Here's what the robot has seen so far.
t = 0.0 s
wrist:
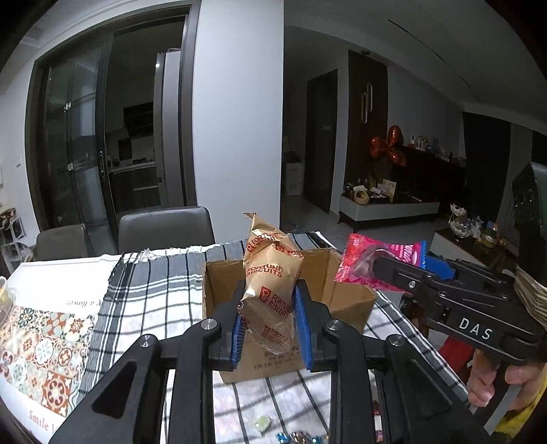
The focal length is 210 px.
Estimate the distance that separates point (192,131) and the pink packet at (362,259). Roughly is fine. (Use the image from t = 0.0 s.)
approximately 132 cm

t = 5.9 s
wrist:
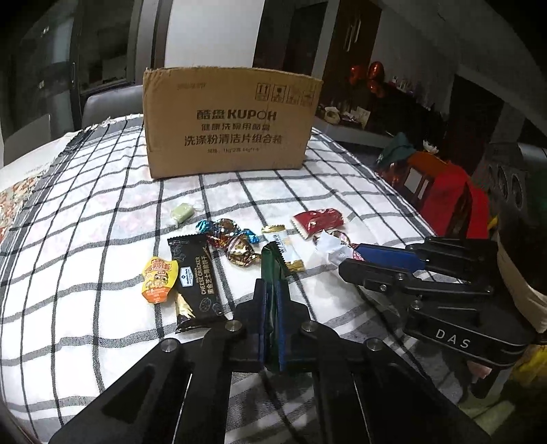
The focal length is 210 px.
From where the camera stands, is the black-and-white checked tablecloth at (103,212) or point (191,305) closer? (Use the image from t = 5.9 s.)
point (191,305)

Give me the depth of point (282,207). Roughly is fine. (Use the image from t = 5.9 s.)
approximately 26 cm

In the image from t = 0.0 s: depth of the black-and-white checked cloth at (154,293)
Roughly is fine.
approximately 45 cm

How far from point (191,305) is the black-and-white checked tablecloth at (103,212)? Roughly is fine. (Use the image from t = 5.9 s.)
approximately 18 cm

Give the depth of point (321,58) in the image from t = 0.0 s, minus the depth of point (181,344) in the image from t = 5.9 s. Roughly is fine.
214 cm

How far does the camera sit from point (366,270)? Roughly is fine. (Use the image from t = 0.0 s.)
approximately 16 cm

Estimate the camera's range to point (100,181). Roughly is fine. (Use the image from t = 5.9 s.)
approximately 24 cm

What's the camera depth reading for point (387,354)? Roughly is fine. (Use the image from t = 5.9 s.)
approximately 6 cm

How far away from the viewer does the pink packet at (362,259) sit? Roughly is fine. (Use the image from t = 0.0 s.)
approximately 16 cm

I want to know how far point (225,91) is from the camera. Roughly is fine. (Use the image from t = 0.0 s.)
approximately 109 cm

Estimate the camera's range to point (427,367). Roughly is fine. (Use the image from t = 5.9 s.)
approximately 13 cm

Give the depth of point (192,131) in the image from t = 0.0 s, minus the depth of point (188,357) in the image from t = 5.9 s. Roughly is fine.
109 cm

